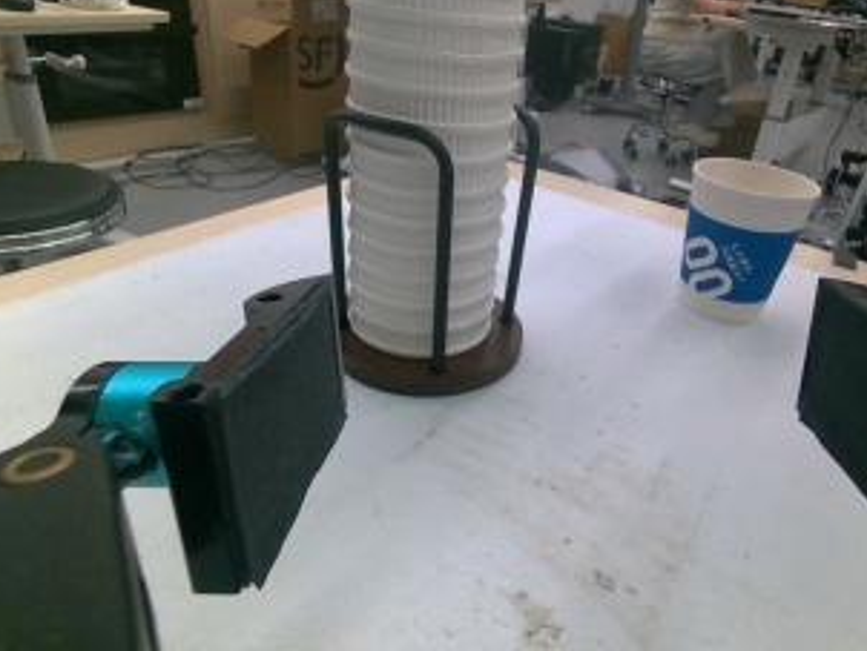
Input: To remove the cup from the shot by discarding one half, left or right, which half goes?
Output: right
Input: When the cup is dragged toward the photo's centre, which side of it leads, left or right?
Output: left
